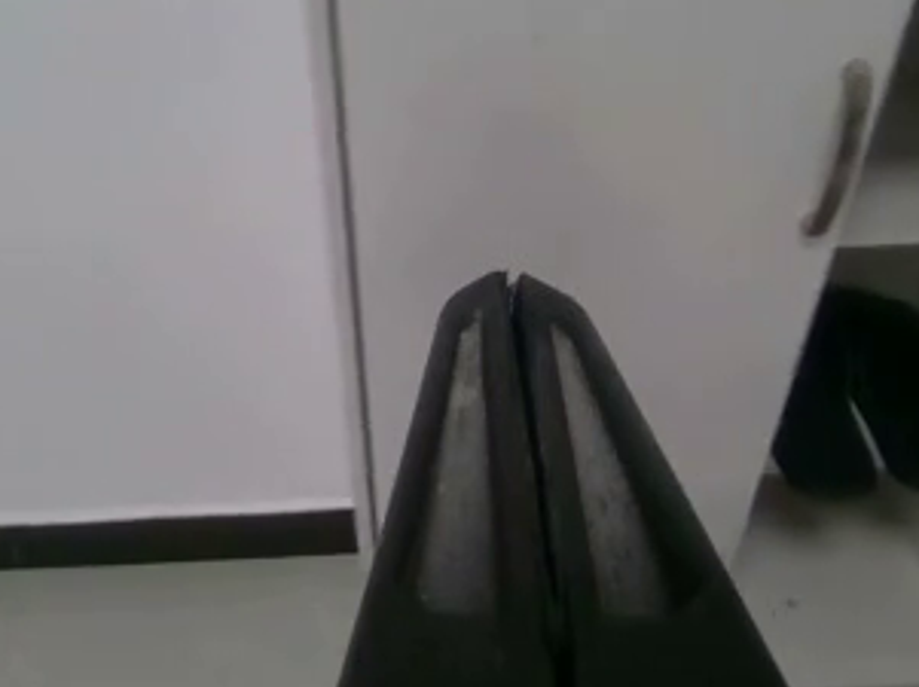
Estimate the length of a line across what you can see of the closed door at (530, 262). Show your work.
Physical span ~ 27.2 cm
Edges: (358, 267), (831, 255)
Span in the image = sqrt((831 - 358)**2 + (267 - 255)**2) = 473 px
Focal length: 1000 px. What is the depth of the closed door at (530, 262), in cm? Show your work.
Depth = focal length * physical span / span in the image = 1000 * 27.2 / 473 = 57.5 cm
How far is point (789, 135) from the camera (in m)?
0.519
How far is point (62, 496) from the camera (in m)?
1.144
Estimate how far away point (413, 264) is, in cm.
55.1
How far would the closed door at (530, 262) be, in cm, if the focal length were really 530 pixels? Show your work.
Depth = focal length * physical span / span in the image = 530 * 27.2 / 473 = 30.5 cm
